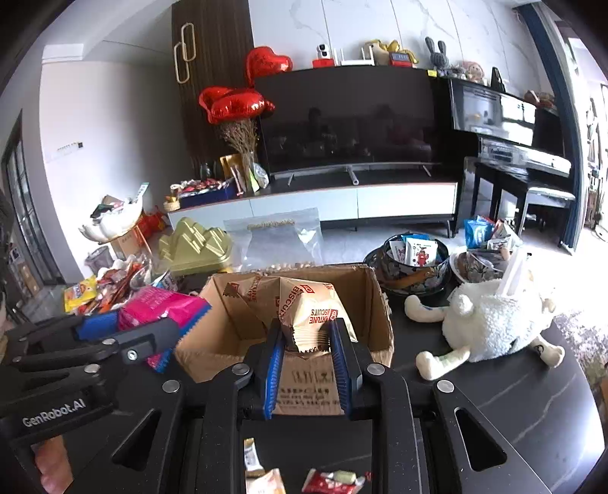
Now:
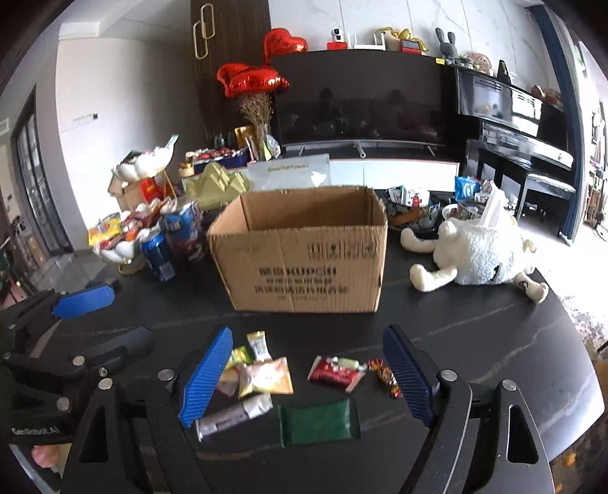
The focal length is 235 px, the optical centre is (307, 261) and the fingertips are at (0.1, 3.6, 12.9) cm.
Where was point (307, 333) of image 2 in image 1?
[299, 439]
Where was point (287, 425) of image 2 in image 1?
out of view
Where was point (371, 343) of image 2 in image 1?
[370, 450]
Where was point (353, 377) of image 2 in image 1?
[349, 491]
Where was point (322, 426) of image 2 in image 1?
out of view
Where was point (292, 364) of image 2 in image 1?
[285, 475]
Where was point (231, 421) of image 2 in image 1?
out of view
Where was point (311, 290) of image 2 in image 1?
[301, 403]
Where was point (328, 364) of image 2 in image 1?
[323, 480]
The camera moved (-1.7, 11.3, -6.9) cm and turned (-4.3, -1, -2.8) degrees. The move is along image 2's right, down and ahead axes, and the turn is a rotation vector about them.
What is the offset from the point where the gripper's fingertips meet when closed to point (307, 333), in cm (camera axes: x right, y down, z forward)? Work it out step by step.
Match in image 1: (299, 439)
Lens distortion: too large to triangulate
Depth ~ 33.4 cm
Right of the camera ~ 0.0 cm
Down from the camera ~ 10.5 cm
From the fingertips = (right, down, depth) - fingertips = (0.0, 10.5, 33.4) - (0.1, 3.6, 12.9) = (-0.1, 6.9, 20.5) cm
Between the fingers? no
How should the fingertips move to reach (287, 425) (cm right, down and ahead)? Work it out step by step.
Match in image 1: out of view, so can't triangulate
Depth ~ 21.8 cm
Right of the camera ~ -2.3 cm
Down from the camera ~ 18.5 cm
From the fingertips = (right, down, depth) - fingertips = (-2.3, 18.5, 21.8) - (0.1, 3.6, 12.9) = (-2.4, 14.9, 8.9) cm
Between the fingers? no
